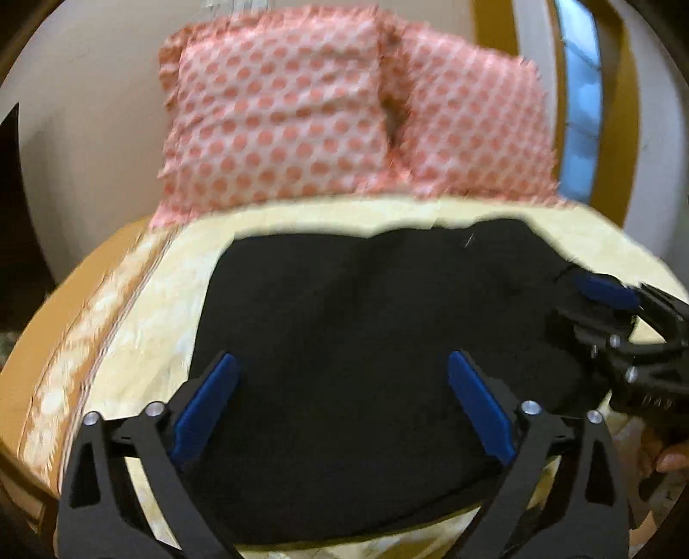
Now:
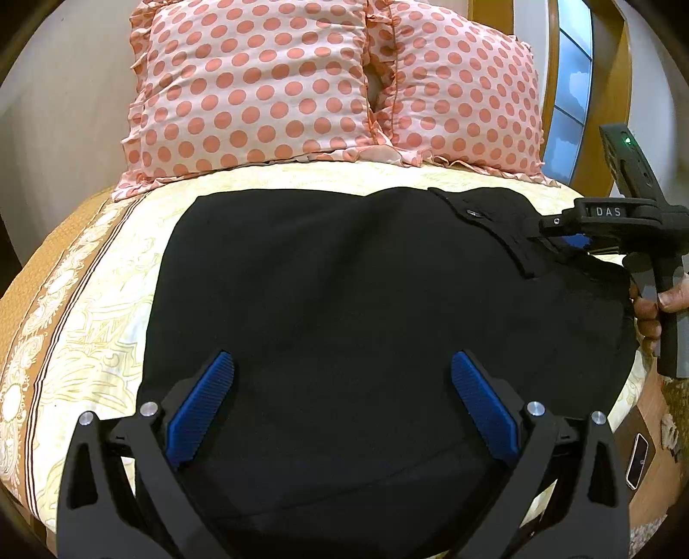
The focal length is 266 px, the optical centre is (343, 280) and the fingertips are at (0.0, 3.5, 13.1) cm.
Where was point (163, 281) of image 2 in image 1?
[207, 307]
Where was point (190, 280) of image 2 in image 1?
[233, 305]
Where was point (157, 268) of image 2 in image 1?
[202, 297]
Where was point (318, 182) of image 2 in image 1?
[341, 219]
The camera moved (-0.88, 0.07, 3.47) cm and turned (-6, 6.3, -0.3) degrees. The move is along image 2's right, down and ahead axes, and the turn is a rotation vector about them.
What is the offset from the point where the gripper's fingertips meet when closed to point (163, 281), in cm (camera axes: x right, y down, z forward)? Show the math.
In image 1: (207, 307)
Lens distortion: too large to triangulate
Depth ≈ 12.9 cm
Right of the camera ≈ -10.5 cm
Down from the camera ≈ 0.0 cm
Offset = (right, down, depth) - fingertips = (-10.5, 0.0, 12.9) - (0.0, 3.5, 13.1) = (-10.5, -3.5, -0.2) cm
Between the fingers? no
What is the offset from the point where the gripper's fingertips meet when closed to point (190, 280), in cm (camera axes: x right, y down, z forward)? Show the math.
In image 1: (233, 305)
Lens distortion: too large to triangulate
Depth ≈ 13.0 cm
Right of the camera ≈ -8.5 cm
Down from the camera ≈ 0.0 cm
Offset = (right, down, depth) - fingertips = (-8.5, 0.0, 13.0) - (0.0, 3.5, 13.1) = (-8.5, -3.5, -0.1) cm
Between the fingers? no
